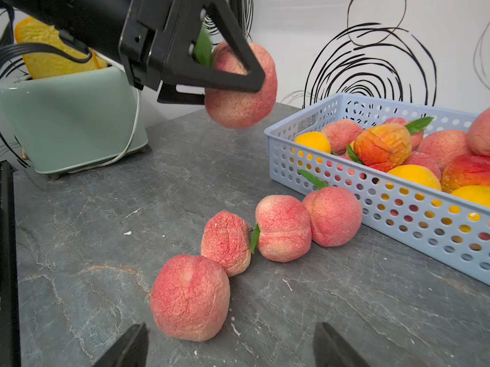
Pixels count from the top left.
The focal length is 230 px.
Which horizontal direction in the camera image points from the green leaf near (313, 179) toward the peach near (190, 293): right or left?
left
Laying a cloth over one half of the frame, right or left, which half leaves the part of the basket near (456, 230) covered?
right
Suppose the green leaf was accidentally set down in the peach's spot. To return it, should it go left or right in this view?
right
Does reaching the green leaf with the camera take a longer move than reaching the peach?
yes
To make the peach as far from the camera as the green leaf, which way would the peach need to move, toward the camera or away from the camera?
away from the camera
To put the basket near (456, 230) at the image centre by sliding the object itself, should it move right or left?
left
